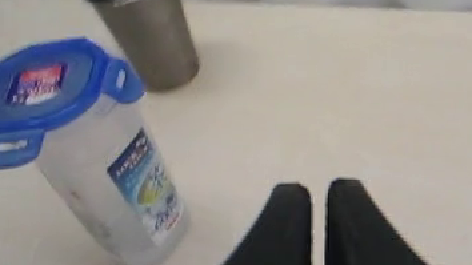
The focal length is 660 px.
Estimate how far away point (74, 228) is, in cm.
54.0
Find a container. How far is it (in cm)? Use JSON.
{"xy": [54, 105], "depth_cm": 38.5}
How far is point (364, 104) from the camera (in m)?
0.583
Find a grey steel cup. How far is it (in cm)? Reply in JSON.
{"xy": [155, 29], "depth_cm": 61.3}
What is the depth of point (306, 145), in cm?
56.0
